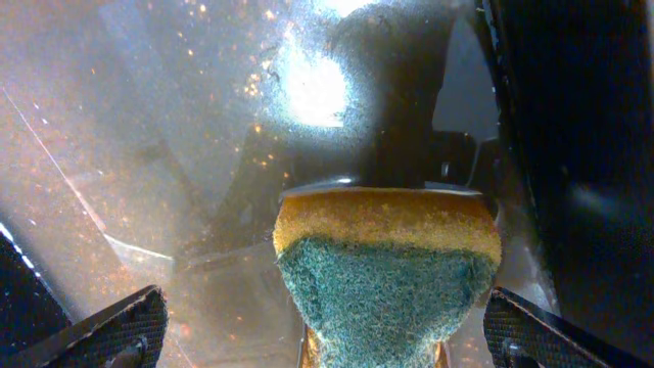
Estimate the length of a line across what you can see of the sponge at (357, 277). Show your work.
Physical size: about 5.0 cm
Opposite edges: (283, 277), (492, 277)
Size in the image = 492 - 283 = 209 px
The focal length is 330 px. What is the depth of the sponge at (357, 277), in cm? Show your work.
Distance from the camera = focal length * physical size / size in the image = 330 * 5.0 / 209 = 7.9 cm
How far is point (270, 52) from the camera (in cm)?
8.5
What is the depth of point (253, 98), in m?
0.09
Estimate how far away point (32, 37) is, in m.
0.09
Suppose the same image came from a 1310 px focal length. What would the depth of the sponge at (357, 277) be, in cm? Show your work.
Distance from the camera = focal length * physical size / size in the image = 1310 * 5.0 / 209 = 31.3 cm
